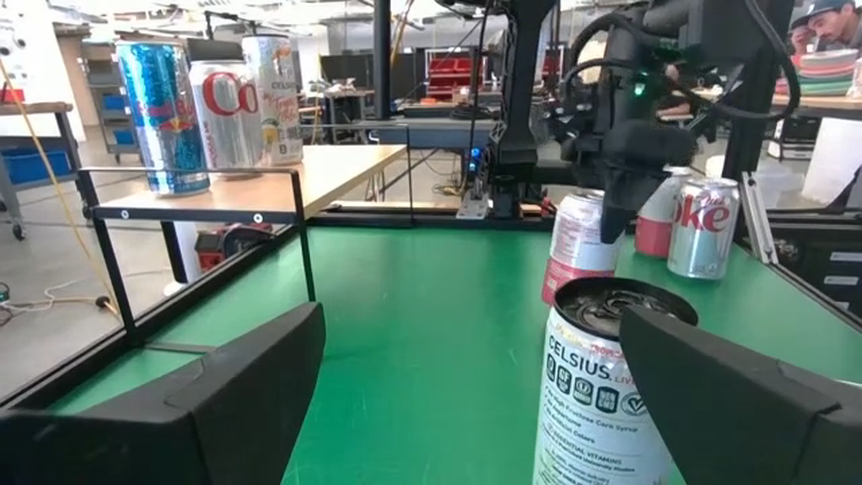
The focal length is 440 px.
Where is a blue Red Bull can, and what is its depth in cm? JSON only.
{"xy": [154, 65], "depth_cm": 36.1}
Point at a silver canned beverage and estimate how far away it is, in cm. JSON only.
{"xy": [222, 85], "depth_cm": 43.9}
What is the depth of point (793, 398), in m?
0.063
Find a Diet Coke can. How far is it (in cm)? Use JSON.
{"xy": [707, 196], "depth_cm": 51.6}
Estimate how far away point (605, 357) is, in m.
0.155
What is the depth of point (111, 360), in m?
0.404
